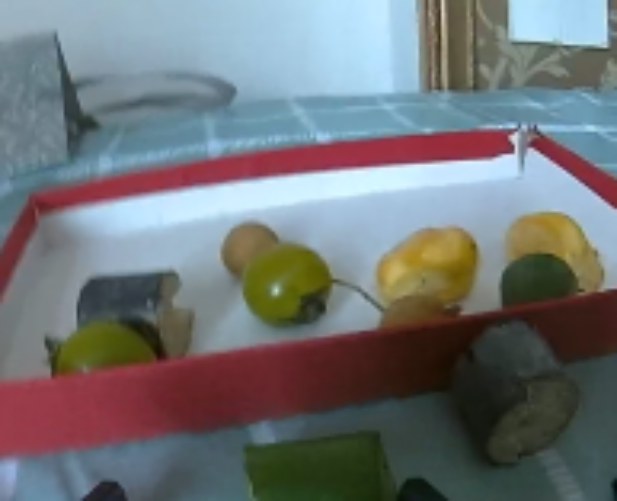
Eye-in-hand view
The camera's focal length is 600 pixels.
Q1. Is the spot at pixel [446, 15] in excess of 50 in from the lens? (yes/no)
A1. No.

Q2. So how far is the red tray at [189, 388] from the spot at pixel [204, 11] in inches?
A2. 27.2 in.

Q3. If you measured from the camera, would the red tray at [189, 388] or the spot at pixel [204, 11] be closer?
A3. The red tray at [189, 388].

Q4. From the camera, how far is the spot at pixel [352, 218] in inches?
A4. 13.4 in.

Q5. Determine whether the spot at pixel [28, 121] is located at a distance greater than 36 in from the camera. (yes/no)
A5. No.

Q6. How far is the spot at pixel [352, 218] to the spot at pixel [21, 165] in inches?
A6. 11.8 in.

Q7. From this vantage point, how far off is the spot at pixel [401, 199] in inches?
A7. 14.2 in.

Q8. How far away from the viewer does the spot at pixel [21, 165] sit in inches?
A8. 18.3 in.

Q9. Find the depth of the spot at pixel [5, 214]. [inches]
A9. 15.9 in.

